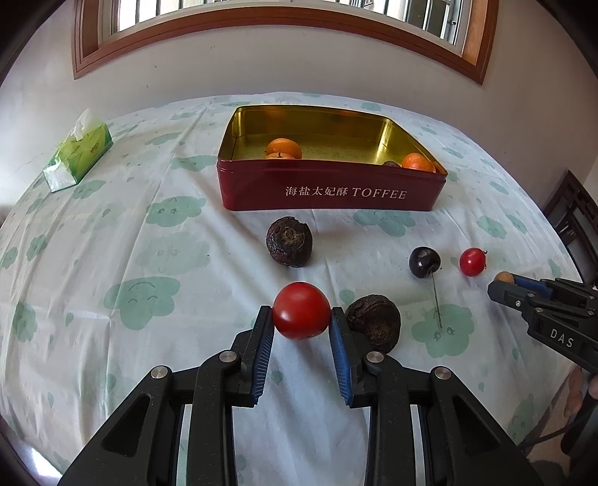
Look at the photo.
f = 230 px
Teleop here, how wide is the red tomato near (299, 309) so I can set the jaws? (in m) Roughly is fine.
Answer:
That'd be about 0.03m.
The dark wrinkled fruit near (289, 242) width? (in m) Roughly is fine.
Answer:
My estimate is 0.03m.
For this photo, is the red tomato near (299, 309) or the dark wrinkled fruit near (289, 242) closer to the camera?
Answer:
The red tomato is nearer the lens.
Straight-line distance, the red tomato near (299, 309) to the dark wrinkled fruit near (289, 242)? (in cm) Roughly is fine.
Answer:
My estimate is 6cm.
